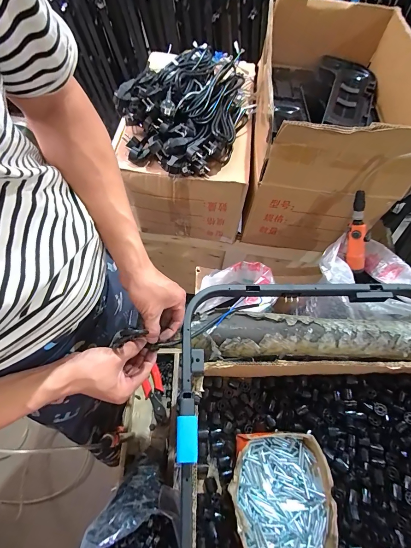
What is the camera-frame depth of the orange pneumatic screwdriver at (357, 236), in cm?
68.0
